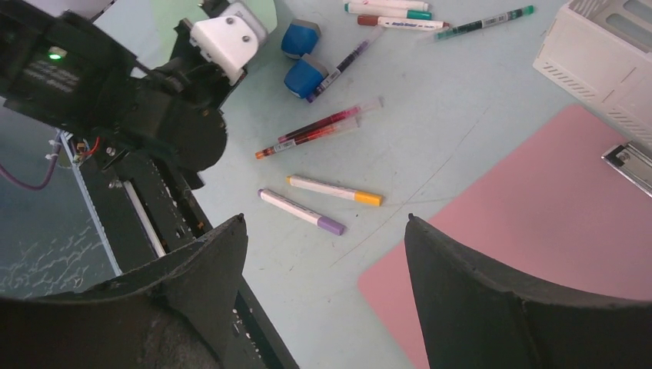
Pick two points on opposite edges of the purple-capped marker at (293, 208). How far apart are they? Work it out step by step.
Actual size: about 12.4 cm
Opposite edges: (257, 191), (344, 232)
Apparent size = sqrt((344 - 257)^2 + (232 - 191)^2) = 96 px
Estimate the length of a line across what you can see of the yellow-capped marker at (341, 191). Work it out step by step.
Actual size: about 12.5 cm
Opposite edges: (285, 179), (382, 201)
Apparent size = sqrt((382 - 285)^2 + (201 - 179)^2) = 99 px
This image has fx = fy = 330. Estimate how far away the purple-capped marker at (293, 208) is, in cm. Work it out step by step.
Distance from the camera = focal length * actual size / apparent size = 330 * 12.4 / 96 = 42.6 cm
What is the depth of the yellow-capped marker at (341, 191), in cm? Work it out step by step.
Distance from the camera = focal length * actual size / apparent size = 330 * 12.5 / 99 = 41.7 cm
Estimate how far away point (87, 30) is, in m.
0.245
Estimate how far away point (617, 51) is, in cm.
28.3
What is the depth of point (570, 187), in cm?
33.6
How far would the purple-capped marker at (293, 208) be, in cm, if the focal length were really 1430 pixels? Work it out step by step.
Distance from the camera = focal length * actual size / apparent size = 1430 * 12.4 / 96 = 184.7 cm
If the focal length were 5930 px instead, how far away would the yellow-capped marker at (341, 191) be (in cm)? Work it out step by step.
Distance from the camera = focal length * actual size / apparent size = 5930 * 12.5 / 99 = 748.7 cm
